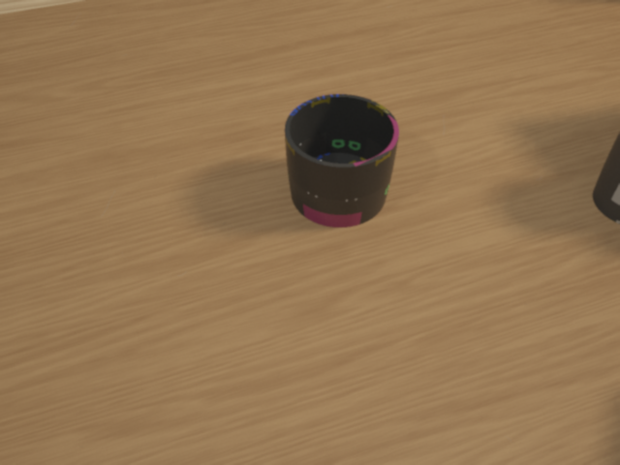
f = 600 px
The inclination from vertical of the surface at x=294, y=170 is 2°.
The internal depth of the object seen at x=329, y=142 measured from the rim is 0.030m.
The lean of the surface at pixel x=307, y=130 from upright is 2°.
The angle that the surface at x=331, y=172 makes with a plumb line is 0°.
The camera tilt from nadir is 41°.
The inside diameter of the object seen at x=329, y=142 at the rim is 0.041m.
